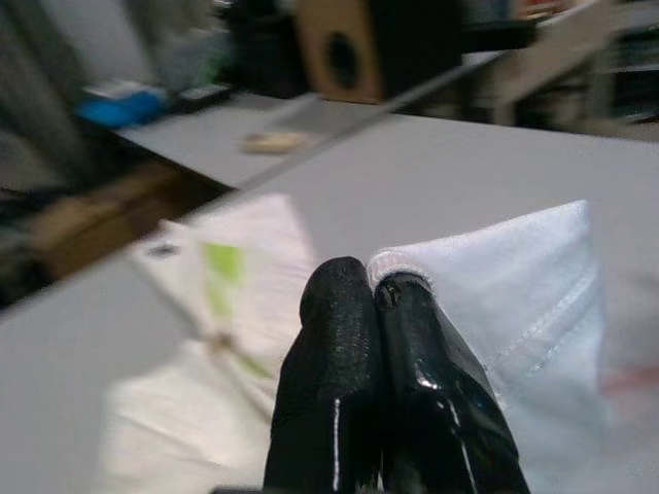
**Question:** In this picture, how far from the camera is the white cloth at pixel (514, 300), in mm?
**Answer:** Approximately 107 millimetres.

**Question:** Taking depth into account, what's the distance between the white cloth at pixel (514, 300) and the surface at (133, 383), in mm?
**Answer:** Approximately 330 millimetres.

**Question:** So is the surface at (189, 406) further from the camera than 200 millimetres, would you say?
**Answer:** Yes.

**Question:** Which of these two is further from the camera: the surface at (250, 181), the surface at (506, 80)?
**Answer:** The surface at (506, 80).

**Question:** i need the depth for the surface at (444, 99)
(Unit: mm)
**Answer:** Approximately 844 millimetres.

**Question:** The surface at (171, 465) — depth, in mm?
**Answer:** Approximately 257 millimetres.

